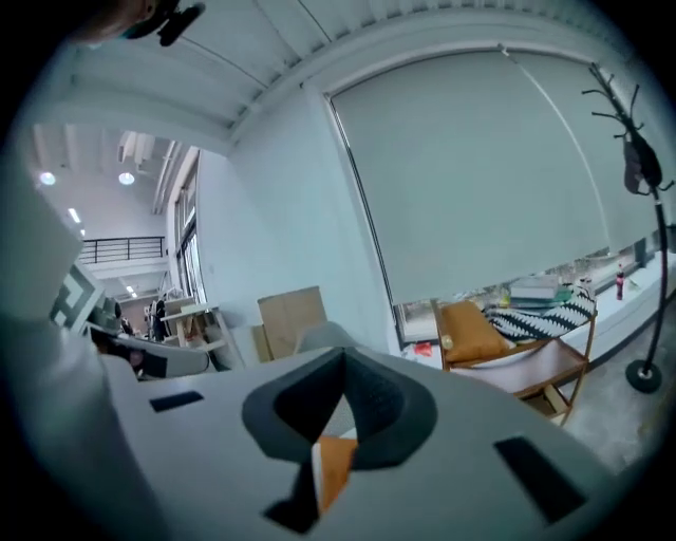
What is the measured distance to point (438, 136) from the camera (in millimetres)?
727

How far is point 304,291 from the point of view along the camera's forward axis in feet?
3.365

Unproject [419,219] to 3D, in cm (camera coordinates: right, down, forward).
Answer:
(45.0, -30.3, 86.4)

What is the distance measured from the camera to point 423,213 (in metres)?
0.853

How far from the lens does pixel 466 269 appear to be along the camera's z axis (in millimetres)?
781

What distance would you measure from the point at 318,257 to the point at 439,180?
0.870 m

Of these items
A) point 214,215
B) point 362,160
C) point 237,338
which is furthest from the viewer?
point 214,215

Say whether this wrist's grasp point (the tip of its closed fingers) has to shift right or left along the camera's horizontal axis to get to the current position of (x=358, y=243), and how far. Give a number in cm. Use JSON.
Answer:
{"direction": "right", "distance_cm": 8.6}

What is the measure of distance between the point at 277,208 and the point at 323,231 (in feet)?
1.502

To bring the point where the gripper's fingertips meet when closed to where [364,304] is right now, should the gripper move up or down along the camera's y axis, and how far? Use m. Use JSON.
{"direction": "down", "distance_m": 0.133}

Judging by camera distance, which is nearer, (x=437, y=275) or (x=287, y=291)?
(x=437, y=275)

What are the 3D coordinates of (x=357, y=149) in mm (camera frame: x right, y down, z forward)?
(98, -856, 964)

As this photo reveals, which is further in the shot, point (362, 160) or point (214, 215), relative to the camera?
point (214, 215)

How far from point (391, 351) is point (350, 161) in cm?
126.2

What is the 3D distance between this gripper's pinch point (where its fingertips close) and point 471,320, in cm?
60.0

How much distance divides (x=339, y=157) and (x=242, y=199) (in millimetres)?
1021

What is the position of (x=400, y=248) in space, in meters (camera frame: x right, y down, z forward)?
(0.349, -0.132, 0.934)

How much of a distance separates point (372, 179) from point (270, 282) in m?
1.056

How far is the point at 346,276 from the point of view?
896 mm

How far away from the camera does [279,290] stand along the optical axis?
1.147 meters

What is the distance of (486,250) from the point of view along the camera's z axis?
718 mm

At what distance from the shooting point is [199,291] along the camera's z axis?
2.759 meters

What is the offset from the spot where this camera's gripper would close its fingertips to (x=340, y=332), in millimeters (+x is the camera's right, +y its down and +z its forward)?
(-11, 318, 810)

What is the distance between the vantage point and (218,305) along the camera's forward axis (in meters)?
1.134

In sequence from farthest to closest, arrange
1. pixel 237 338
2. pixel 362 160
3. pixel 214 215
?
pixel 214 215
pixel 237 338
pixel 362 160

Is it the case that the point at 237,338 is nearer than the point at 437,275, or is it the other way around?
the point at 437,275

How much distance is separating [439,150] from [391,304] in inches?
40.37
